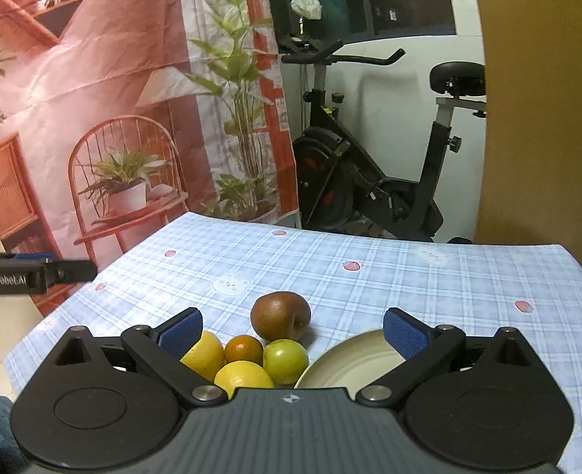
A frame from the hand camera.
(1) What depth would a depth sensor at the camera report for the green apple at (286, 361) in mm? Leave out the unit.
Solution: 246
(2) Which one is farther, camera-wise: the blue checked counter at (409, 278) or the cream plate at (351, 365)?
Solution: blue checked counter
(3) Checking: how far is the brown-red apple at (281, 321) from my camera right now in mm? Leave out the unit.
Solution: 283
